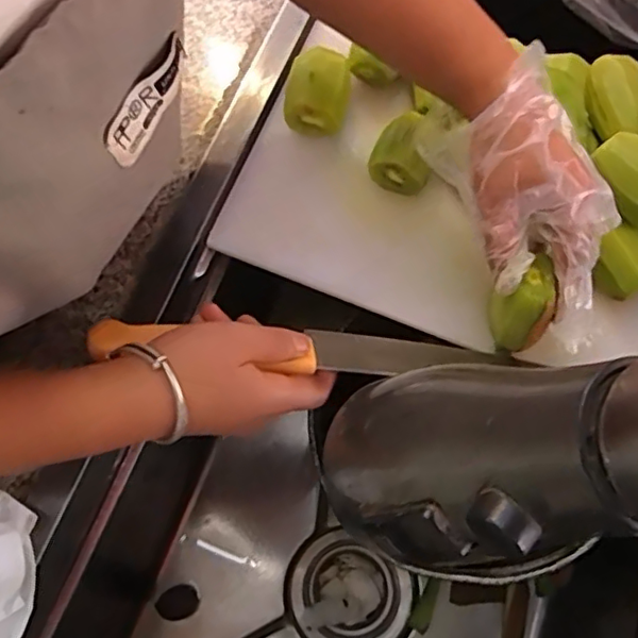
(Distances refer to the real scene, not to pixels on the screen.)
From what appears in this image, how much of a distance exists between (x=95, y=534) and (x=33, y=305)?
0.18 m

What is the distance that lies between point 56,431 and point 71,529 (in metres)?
0.15

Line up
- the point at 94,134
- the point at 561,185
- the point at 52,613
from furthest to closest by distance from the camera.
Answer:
the point at 52,613 → the point at 561,185 → the point at 94,134

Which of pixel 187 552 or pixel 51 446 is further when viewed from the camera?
pixel 187 552

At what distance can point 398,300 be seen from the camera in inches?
17.06

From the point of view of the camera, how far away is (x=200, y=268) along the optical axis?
1.426 ft

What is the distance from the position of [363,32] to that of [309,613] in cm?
47.0

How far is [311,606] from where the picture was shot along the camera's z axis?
1.814ft

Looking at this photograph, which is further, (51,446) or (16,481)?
(16,481)

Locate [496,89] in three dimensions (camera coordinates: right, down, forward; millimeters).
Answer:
(98, -127, 341)

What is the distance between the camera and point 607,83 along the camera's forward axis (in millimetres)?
432

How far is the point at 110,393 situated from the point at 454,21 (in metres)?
0.28

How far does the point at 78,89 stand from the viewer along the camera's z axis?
24.6cm

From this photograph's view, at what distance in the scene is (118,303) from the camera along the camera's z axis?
40.9 centimetres

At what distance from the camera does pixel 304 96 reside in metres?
0.44

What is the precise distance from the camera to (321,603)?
56.2cm

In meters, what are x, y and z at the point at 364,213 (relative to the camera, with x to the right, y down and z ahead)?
(0.034, -0.078, 0.457)

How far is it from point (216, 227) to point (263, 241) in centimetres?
3.4

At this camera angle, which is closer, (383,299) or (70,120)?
(70,120)

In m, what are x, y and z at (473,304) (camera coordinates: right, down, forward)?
(0.109, -0.010, 0.431)

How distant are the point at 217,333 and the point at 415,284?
0.17 m

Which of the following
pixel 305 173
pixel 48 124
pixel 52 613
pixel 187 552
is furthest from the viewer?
pixel 187 552

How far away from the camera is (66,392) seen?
0.977ft
